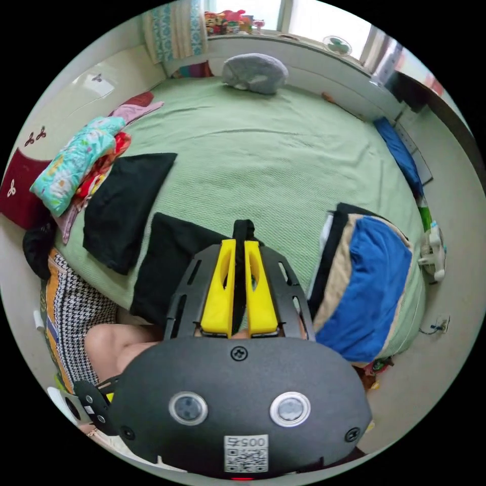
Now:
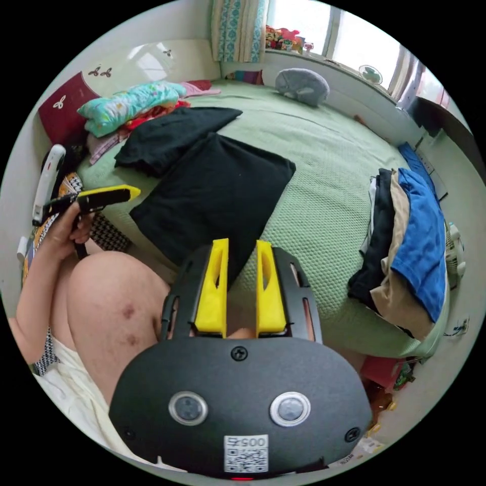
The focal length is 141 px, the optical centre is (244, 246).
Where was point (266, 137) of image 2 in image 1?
[205, 194]
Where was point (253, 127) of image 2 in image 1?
[190, 180]
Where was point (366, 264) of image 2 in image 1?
hidden
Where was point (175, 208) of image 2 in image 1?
[150, 304]
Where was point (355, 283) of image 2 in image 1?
hidden
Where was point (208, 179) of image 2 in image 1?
[162, 277]
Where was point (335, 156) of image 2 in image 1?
[285, 193]
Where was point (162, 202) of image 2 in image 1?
[139, 298]
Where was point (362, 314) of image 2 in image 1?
hidden
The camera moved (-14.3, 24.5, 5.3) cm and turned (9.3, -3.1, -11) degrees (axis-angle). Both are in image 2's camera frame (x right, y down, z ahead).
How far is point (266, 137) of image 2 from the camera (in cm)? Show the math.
Same point in image 1: (205, 194)
Lens distortion: too large to triangulate
Depth by eye ≈ 38.2 cm
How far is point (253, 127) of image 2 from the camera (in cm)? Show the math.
Same point in image 1: (190, 180)
Lens distortion: too large to triangulate
Depth by eye ≈ 40.3 cm
